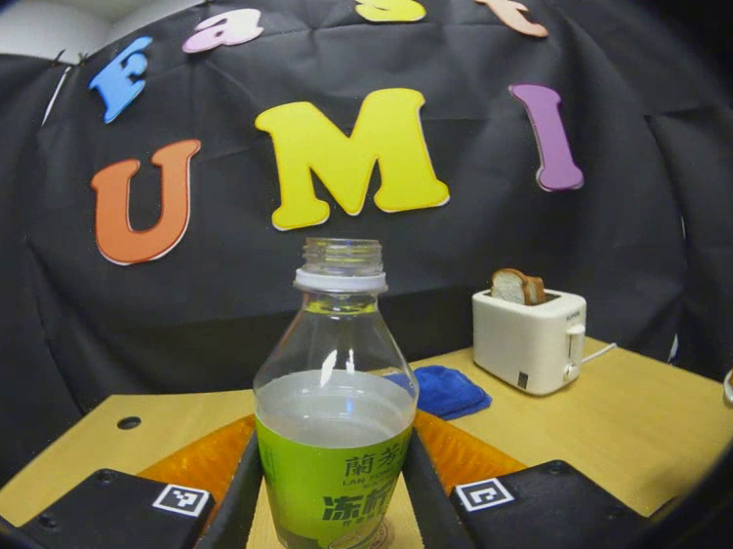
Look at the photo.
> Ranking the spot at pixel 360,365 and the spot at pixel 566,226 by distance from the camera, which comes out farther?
the spot at pixel 566,226
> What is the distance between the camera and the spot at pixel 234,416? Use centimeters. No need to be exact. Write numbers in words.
forty-two centimetres
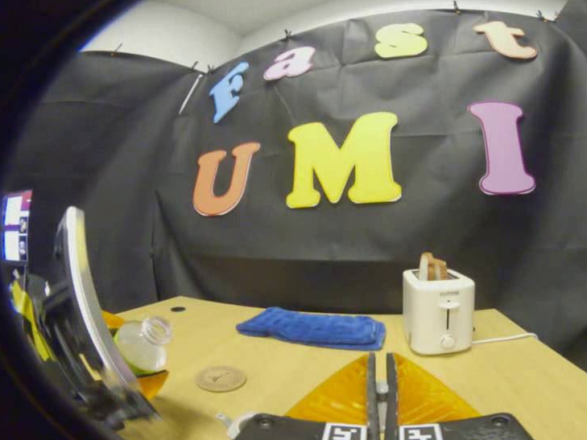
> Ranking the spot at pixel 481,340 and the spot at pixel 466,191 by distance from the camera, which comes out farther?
the spot at pixel 466,191
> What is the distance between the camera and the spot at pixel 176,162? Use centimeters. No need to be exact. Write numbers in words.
one hundred fourteen centimetres
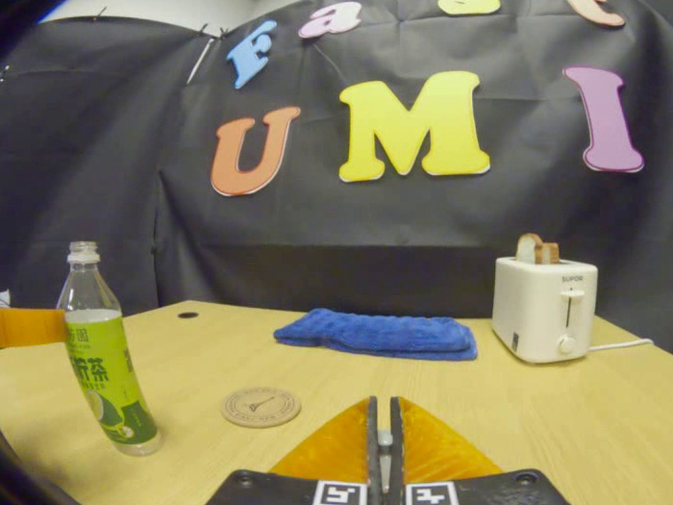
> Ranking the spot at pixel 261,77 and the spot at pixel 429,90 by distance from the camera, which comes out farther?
the spot at pixel 261,77
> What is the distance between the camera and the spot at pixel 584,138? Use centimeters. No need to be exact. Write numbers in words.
forty-four centimetres
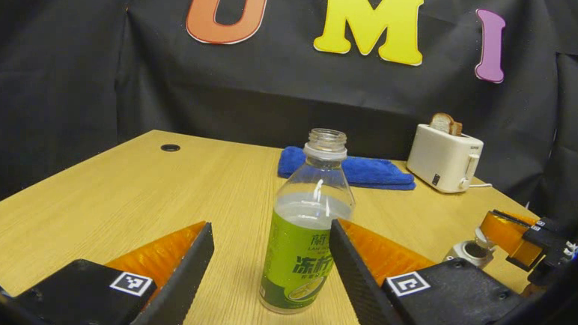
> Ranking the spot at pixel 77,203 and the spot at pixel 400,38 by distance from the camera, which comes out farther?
the spot at pixel 400,38
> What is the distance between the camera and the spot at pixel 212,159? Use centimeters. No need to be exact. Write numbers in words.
fifty-three centimetres
